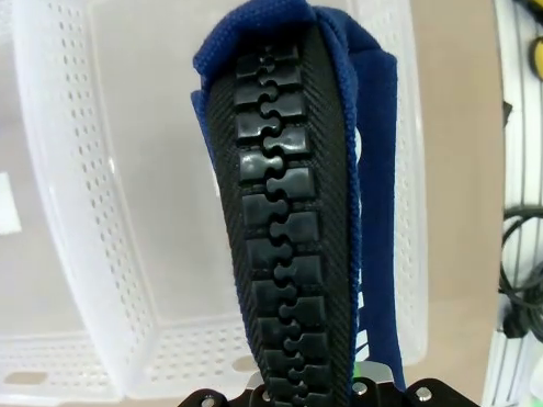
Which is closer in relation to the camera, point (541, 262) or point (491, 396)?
point (541, 262)

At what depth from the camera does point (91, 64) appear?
0.833 ft

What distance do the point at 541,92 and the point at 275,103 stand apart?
0.47 meters

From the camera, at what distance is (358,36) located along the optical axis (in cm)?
11.8

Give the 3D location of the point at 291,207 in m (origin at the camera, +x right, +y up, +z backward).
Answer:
(0.003, -0.001, -0.065)

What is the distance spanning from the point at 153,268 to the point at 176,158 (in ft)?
0.29

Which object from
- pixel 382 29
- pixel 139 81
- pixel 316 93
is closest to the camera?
pixel 316 93

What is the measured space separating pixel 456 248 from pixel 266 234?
0.28 meters

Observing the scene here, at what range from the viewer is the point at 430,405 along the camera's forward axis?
8.9cm

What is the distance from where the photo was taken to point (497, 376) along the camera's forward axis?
506 millimetres

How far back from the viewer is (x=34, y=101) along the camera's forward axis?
0.20m

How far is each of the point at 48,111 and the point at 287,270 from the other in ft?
0.68

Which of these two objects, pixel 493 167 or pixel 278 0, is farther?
pixel 493 167

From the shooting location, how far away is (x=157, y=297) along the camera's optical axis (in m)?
0.30

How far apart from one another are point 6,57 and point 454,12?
1.122 ft

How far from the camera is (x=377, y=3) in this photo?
0.21 metres

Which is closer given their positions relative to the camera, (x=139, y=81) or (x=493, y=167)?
(x=139, y=81)

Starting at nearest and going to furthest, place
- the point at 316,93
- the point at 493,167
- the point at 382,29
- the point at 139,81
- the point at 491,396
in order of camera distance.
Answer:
the point at 316,93, the point at 382,29, the point at 139,81, the point at 493,167, the point at 491,396

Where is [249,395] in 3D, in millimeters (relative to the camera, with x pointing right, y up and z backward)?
(-7, -54, -103)

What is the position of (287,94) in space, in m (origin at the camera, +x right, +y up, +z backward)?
(0.003, 0.018, -0.063)

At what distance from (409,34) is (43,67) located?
208mm

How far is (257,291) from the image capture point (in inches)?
2.75

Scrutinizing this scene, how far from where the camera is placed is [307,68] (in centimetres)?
6.4
